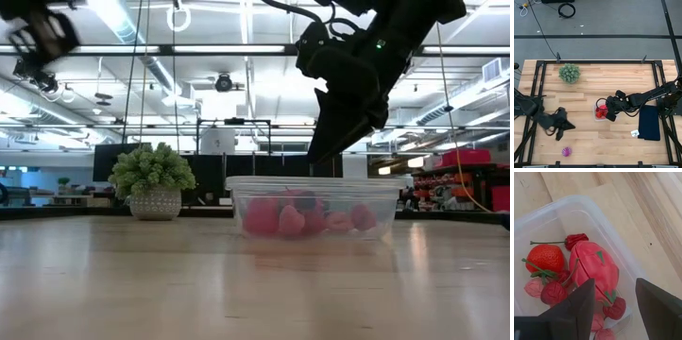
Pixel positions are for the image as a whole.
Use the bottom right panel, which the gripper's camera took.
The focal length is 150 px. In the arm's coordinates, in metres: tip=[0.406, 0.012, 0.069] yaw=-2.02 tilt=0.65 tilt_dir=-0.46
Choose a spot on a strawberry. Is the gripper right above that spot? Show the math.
Strawberry: pixel (545, 257)
Where the gripper would land: (614, 287)
Offset right in the image ~ -0.072 m
Offset up in the image ~ 0.031 m
Image right, in the arm's axes = (cos(yaw), sin(yaw)) = (cos(-2.02), sin(-2.02)) = (-0.434, -0.901)
Image up, in the arm's axes = (-sin(yaw), cos(yaw)) = (0.901, -0.434)
Move = offset right * image right + offset up * image up = -0.072 * (-0.434, -0.901) + 0.031 * (0.901, -0.434) = (0.059, 0.051) m
New position = tip + move = (0.406, 0.012) + (0.059, 0.051) = (0.465, 0.063) m
Length of the move = sqrt(0.059**2 + 0.051**2) = 0.078 m
Lined up (within 0.02 m)? 0.078 >= 0.02, so no
